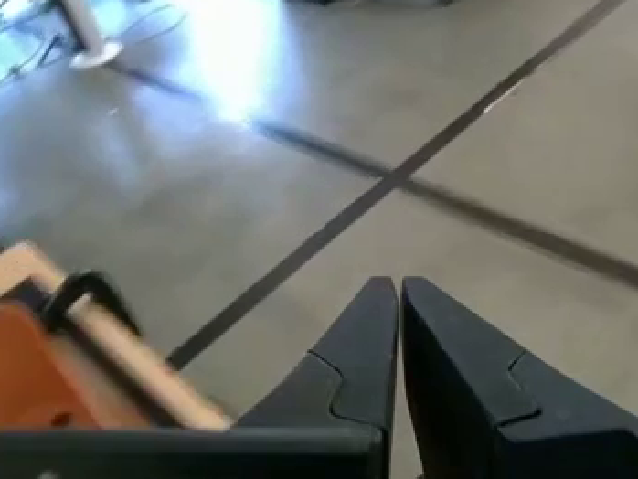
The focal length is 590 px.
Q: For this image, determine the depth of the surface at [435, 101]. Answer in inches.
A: Its depth is about 96.3 in.
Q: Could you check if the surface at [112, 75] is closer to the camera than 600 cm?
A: yes
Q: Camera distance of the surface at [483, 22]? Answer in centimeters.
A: It's about 288.1 cm away.
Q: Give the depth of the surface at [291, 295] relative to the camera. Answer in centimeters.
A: About 180.9 cm.
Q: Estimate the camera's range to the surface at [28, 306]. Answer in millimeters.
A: 654 mm.
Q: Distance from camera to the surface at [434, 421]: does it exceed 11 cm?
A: no
